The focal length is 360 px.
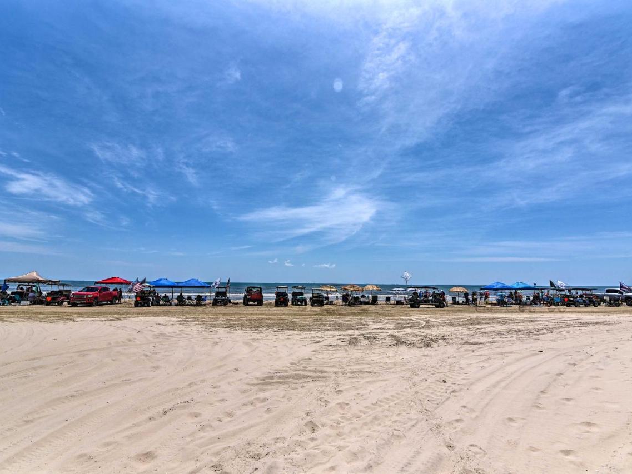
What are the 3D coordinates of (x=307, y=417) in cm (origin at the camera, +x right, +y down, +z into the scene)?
(-11, 246, 496)

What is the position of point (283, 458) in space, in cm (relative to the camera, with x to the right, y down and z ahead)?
(-34, 235, 386)

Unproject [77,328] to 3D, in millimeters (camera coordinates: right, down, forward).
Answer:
(-7736, 2992, 12129)

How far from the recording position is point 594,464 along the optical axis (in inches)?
140

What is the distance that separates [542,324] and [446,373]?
1198 cm

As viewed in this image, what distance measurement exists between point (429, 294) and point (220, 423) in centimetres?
3438

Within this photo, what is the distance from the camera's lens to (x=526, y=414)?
495 centimetres

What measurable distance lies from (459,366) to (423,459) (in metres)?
4.36

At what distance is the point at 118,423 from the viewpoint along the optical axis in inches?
187

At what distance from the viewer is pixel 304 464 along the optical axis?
372 centimetres

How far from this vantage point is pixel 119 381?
6333 mm

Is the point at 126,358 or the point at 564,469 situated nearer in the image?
the point at 564,469

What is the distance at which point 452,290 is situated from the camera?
38489mm

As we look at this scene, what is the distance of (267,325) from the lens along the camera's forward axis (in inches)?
590

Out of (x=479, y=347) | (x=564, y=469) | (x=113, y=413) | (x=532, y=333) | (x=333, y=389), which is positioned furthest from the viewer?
(x=532, y=333)

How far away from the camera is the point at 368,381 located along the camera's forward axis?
6.54 metres

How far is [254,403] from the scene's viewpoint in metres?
5.47

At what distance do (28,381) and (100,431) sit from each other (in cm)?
270

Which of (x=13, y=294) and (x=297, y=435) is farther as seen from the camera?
(x=13, y=294)

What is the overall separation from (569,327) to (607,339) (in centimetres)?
392

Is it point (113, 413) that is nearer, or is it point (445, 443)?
point (445, 443)

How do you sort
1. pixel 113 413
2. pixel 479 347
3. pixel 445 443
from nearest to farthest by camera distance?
pixel 445 443 < pixel 113 413 < pixel 479 347

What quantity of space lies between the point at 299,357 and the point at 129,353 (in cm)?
370
